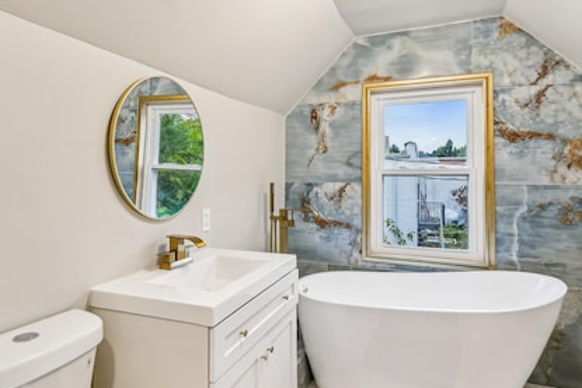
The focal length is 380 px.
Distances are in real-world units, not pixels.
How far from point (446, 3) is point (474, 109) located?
0.78 metres

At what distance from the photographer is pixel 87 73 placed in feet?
4.47

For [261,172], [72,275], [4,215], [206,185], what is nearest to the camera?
[4,215]

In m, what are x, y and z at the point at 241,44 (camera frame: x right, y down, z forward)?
(-0.27, -0.82, 1.99)

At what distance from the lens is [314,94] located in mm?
3026

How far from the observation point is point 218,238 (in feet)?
7.35

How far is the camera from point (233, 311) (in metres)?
1.32

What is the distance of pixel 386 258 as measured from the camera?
115 inches

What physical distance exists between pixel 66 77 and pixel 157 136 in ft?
1.64

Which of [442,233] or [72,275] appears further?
[442,233]

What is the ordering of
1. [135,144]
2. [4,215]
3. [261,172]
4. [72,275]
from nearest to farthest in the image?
[4,215], [72,275], [135,144], [261,172]

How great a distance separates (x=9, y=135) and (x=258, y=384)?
4.17ft

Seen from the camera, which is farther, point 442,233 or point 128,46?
point 442,233

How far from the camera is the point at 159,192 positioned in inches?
68.8

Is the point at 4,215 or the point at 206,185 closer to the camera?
the point at 4,215

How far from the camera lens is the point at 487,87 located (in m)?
2.63

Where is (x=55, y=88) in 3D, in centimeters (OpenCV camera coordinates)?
(-82, -37, 124)

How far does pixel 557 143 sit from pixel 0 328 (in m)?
3.04

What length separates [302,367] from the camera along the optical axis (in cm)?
247

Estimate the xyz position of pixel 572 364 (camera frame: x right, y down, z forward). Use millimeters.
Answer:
(1765, 1066, 2573)

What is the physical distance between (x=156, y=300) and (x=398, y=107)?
2.36m

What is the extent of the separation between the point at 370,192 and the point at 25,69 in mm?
2376

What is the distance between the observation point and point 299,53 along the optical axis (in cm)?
251
